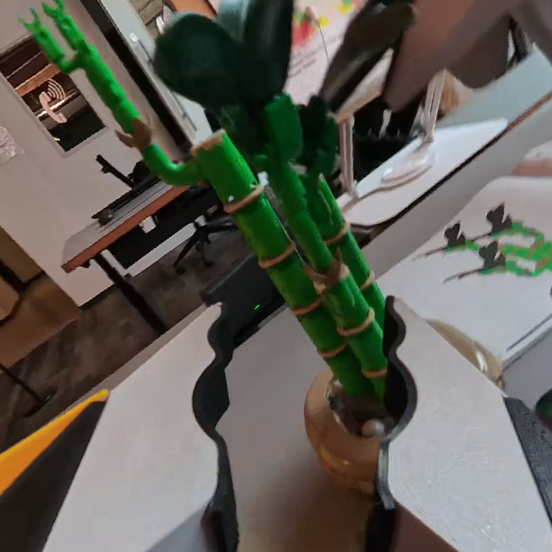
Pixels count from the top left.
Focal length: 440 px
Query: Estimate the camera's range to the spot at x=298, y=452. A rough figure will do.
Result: Around 0.28m.
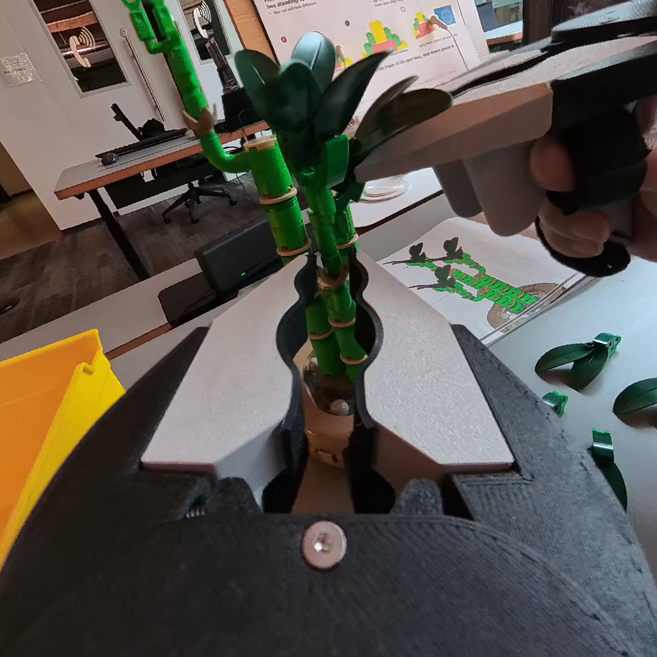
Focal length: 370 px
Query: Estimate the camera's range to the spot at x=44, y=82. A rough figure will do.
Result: Around 3.21m.
